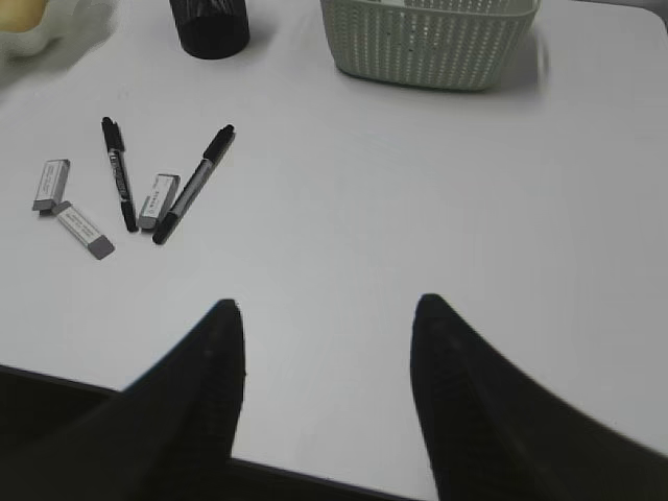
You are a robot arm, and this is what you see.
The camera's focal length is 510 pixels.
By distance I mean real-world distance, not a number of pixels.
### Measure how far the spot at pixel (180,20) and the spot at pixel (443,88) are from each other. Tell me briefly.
The distance is about 27.3 centimetres.

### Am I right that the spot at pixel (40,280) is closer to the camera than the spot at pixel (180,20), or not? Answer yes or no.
Yes

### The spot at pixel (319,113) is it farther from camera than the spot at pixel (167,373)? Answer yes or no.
Yes

